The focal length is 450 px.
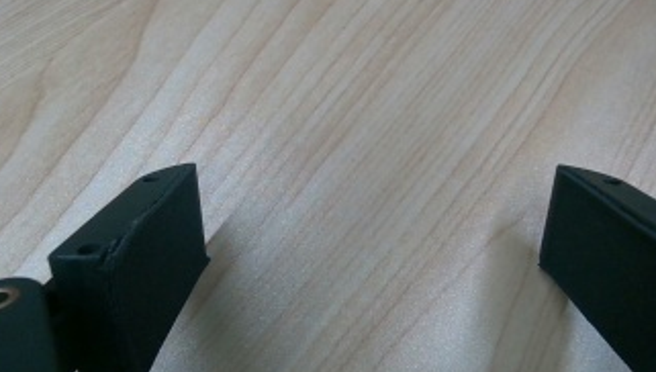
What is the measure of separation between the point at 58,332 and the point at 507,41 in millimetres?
133

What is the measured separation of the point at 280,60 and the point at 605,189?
0.300ft

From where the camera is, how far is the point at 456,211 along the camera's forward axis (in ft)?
0.360

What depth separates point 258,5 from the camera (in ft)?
0.463

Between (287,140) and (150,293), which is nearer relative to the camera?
(150,293)

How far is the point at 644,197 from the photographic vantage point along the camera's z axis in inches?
2.89

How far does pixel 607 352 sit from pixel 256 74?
112mm

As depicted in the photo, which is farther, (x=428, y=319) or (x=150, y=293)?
(x=428, y=319)

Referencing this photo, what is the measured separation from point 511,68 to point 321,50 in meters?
0.056

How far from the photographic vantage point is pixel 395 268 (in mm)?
104

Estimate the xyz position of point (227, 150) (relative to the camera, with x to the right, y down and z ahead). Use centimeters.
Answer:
(-2.7, -0.9, 11.8)

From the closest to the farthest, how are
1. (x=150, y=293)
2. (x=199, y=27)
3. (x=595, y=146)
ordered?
(x=150, y=293) < (x=595, y=146) < (x=199, y=27)

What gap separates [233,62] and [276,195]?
0.046 metres

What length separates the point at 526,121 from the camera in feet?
0.397

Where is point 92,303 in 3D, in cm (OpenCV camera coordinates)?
(-3.2, 1.6, 6.1)

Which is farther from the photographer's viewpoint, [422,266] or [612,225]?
[422,266]

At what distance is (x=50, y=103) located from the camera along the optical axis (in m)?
0.126

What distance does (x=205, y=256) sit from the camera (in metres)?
0.104

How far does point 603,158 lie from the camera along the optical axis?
0.116 m

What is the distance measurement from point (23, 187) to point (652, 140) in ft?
0.547

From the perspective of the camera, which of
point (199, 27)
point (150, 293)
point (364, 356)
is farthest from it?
point (199, 27)

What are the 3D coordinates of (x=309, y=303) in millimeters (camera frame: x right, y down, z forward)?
(-4, 27, 100)

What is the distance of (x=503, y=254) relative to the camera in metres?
0.105
